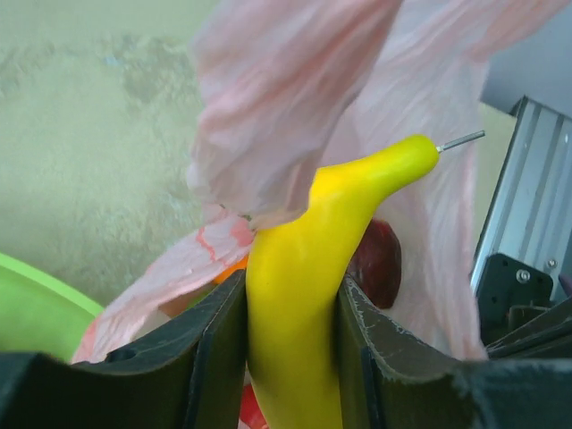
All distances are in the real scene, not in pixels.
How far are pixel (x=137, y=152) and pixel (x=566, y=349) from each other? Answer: Around 39.9 cm.
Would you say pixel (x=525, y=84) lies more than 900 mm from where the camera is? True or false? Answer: False.
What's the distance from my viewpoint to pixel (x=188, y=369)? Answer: Around 7.1 cm.
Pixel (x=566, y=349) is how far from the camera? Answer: Around 10.2 cm.
